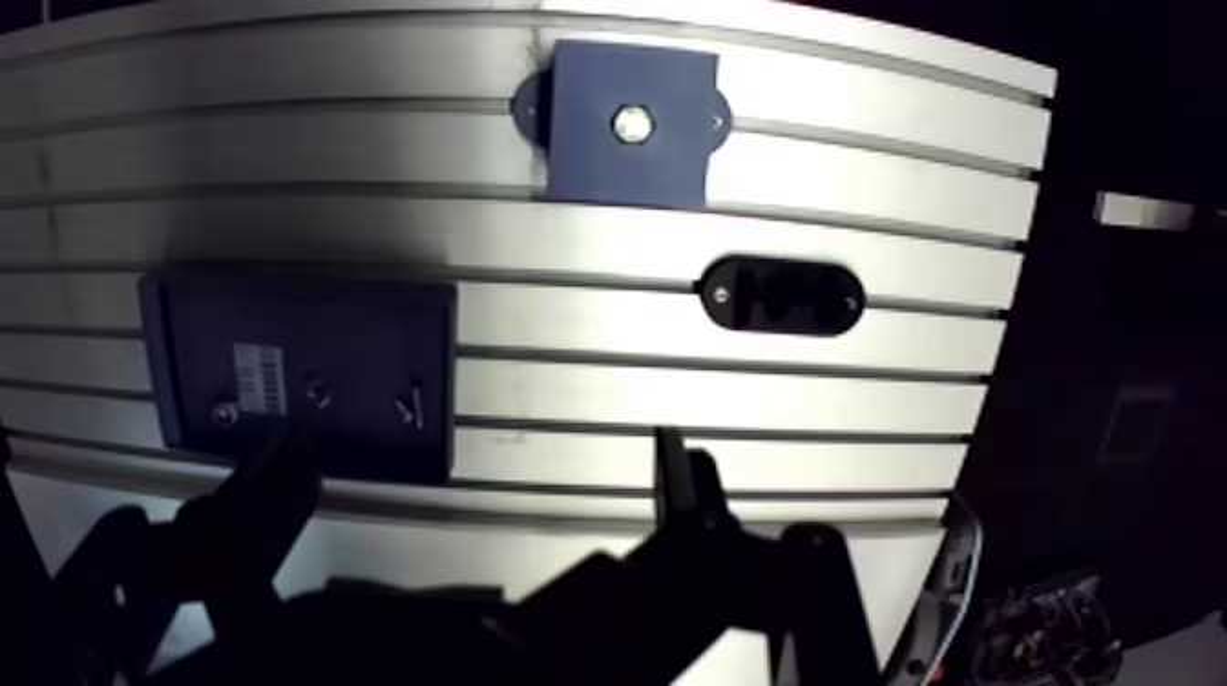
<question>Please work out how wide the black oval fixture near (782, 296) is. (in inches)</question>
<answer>It's about 1.7 in across.</answer>
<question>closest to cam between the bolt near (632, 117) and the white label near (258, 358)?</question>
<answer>Going with the bolt.</answer>
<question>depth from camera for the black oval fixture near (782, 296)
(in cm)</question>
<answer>About 39.9 cm.</answer>
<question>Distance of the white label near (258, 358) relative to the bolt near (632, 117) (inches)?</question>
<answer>About 11.2 in apart.</answer>
